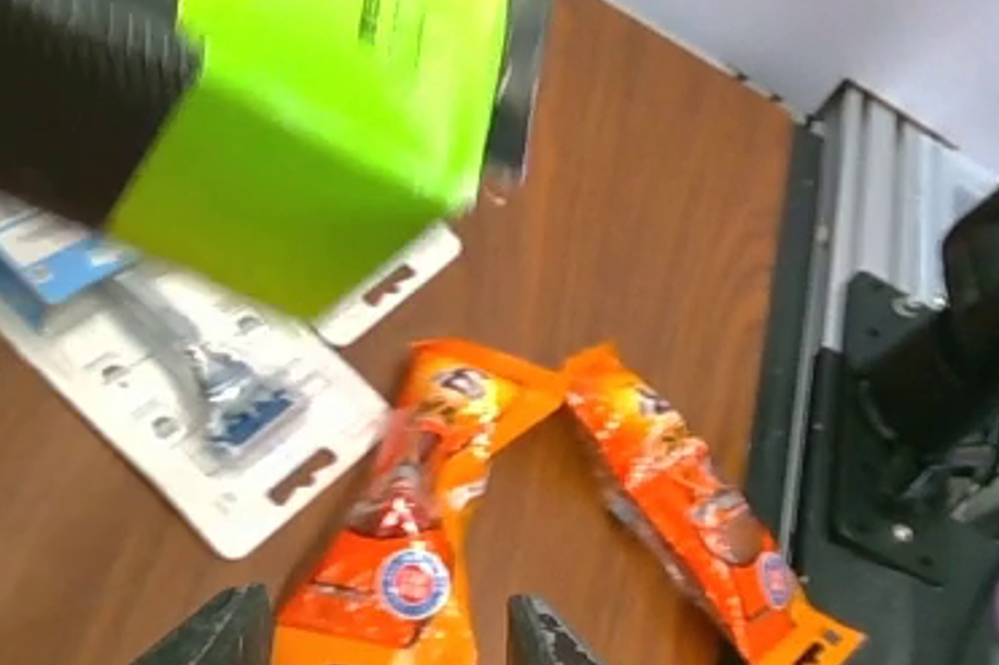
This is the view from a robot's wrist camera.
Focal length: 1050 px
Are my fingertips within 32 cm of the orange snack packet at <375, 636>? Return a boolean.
true
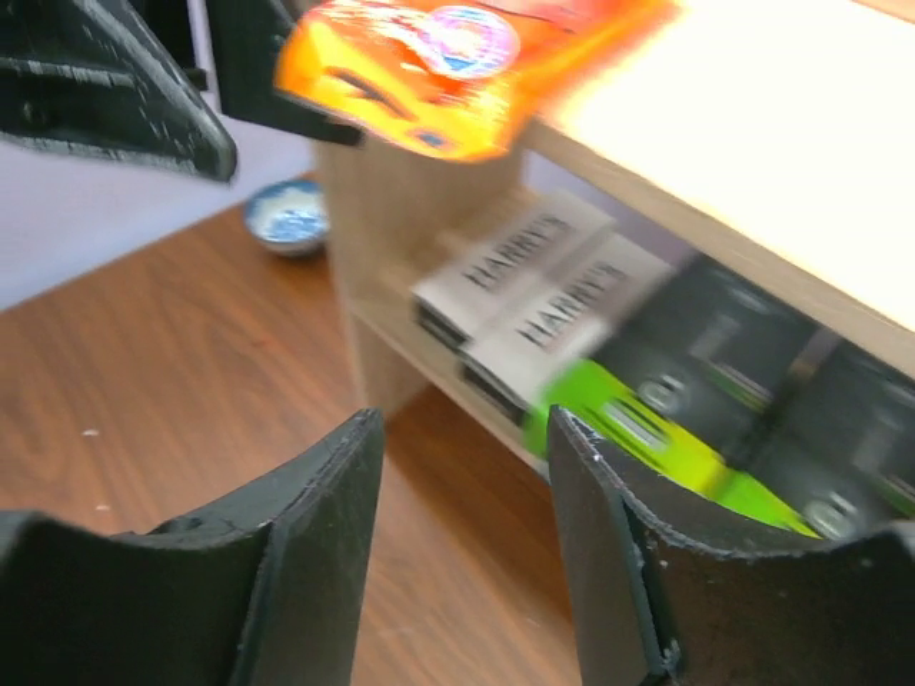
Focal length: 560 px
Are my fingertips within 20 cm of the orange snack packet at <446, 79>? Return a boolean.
true
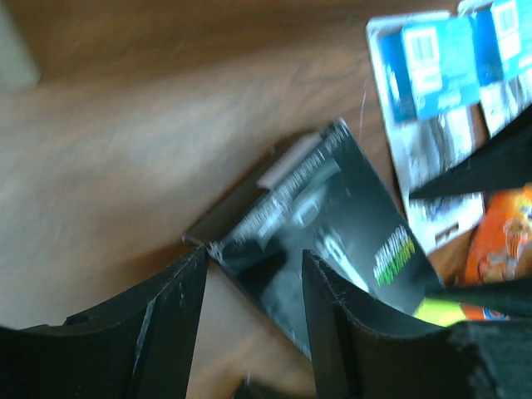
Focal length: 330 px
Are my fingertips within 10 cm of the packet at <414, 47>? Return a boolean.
false
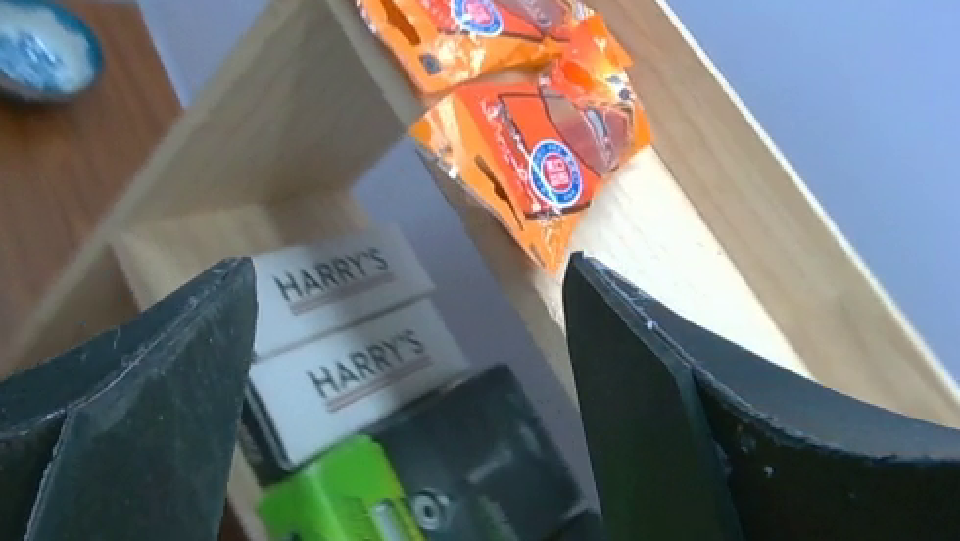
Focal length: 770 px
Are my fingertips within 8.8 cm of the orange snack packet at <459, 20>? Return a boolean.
false
